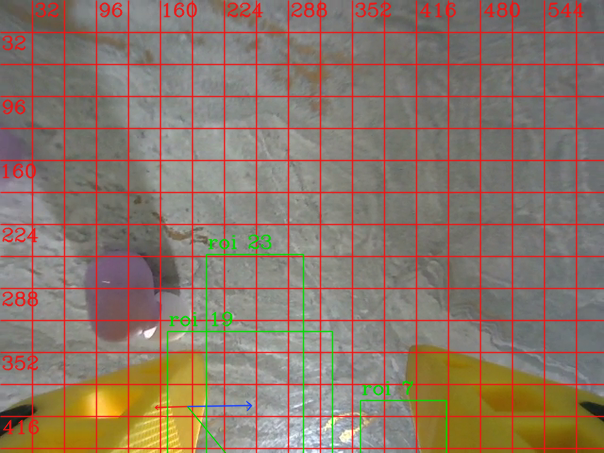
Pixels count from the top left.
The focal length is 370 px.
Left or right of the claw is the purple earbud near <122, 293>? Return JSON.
{"value": "left"}
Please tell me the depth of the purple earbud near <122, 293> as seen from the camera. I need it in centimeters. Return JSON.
{"value_cm": 8.2}
